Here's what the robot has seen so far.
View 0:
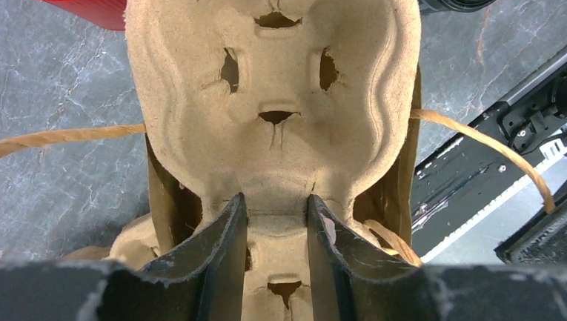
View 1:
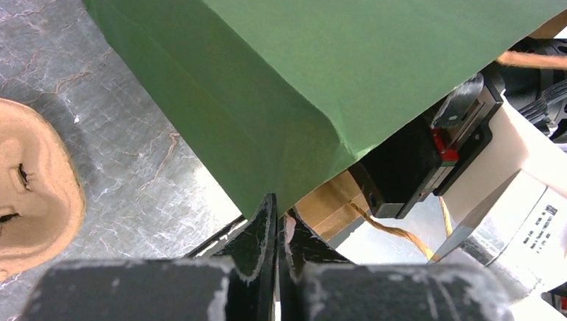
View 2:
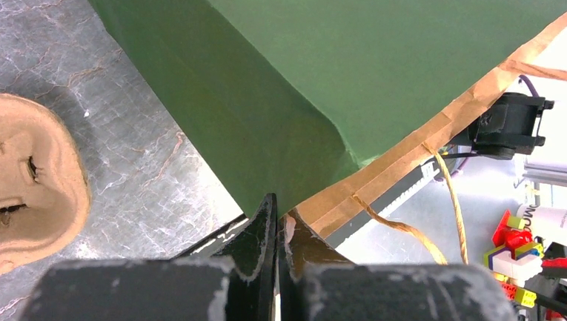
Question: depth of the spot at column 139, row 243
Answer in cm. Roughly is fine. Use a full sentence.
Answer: The range from the camera to the spot at column 139, row 243 is 31cm.

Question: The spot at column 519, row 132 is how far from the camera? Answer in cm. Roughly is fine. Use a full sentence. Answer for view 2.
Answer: The spot at column 519, row 132 is at a depth of 41cm.

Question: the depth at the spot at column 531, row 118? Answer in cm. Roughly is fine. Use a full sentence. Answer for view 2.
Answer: In camera coordinates, the spot at column 531, row 118 has a depth of 41cm.

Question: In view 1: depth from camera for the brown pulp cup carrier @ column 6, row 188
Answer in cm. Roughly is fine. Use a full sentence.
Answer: From the look of it, the brown pulp cup carrier @ column 6, row 188 is 22cm from the camera.

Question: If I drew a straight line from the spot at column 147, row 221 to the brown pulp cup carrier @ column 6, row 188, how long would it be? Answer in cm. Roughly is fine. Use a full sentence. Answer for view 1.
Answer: Between the spot at column 147, row 221 and the brown pulp cup carrier @ column 6, row 188, the distance is 11cm.

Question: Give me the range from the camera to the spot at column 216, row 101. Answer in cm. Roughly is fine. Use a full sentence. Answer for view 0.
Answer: The distance from the camera to the spot at column 216, row 101 is 15cm.

